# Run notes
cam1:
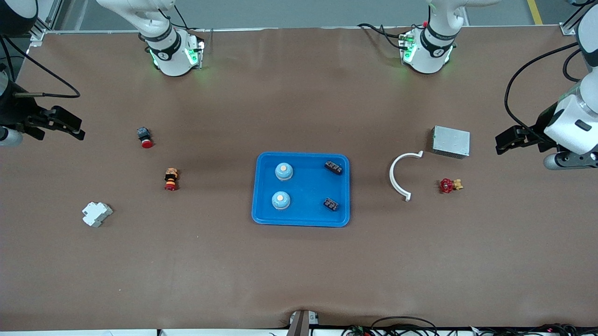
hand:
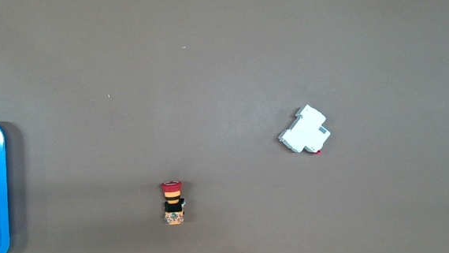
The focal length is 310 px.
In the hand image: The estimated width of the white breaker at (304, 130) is 6.9 centimetres.
